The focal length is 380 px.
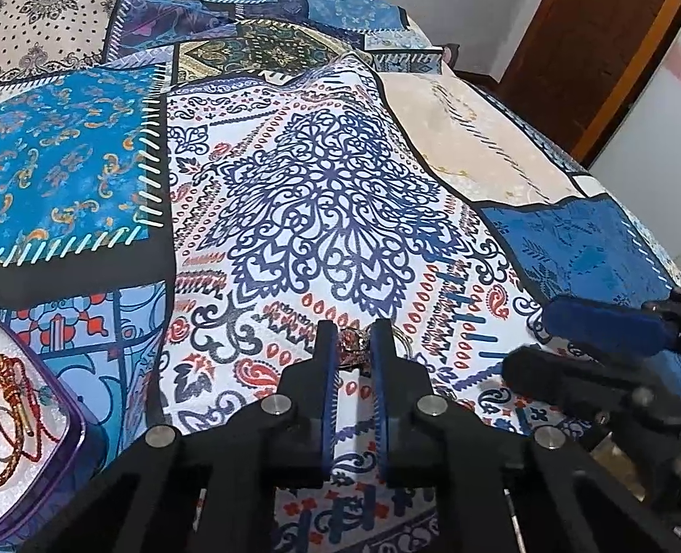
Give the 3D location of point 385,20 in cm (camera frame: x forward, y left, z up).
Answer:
(57.8, -7.9, 46.7)

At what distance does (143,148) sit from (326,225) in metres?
0.141

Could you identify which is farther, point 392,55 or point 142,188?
point 392,55

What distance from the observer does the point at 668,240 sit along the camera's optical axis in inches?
31.28

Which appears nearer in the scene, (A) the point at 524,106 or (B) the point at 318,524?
(B) the point at 318,524

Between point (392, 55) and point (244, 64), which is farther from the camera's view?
point (392, 55)

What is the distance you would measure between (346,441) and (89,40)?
54.2 cm

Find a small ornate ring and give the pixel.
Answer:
[353,340]

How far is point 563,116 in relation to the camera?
4.869 feet

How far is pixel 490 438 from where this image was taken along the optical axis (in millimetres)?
70

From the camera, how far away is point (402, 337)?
14.1cm

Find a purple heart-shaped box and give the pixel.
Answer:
[66, 462]

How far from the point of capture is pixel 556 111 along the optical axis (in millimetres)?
1516

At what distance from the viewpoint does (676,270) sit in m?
0.258

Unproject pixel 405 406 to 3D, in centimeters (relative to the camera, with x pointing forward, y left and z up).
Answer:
(8.4, -1.5, -3.1)

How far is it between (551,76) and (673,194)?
1086 mm

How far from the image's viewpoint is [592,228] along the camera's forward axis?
0.731 ft

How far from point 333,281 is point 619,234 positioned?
25.0 centimetres

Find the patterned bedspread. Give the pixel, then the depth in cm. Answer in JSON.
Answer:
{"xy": [318, 204], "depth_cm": 16.1}

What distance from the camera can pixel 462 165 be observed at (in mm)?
242
